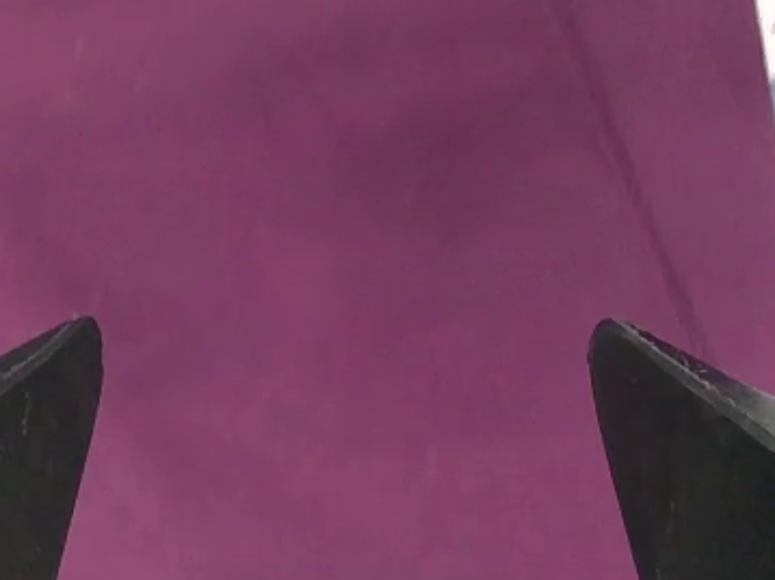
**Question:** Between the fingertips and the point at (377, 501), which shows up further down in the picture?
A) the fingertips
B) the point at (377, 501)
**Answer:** B

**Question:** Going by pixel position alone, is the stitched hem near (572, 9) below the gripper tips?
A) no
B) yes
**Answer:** A

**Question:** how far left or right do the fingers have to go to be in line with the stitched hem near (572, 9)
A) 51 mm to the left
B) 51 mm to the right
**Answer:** B

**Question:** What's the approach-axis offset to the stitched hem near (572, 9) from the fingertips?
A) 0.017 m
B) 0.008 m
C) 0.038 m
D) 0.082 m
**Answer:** D

